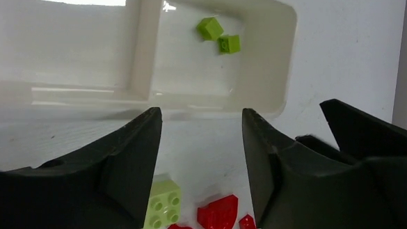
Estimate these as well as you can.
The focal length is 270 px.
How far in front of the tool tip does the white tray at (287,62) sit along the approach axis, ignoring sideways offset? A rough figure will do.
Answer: 8 centimeters
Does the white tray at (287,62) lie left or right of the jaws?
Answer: right
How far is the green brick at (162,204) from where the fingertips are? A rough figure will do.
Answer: 12 centimeters
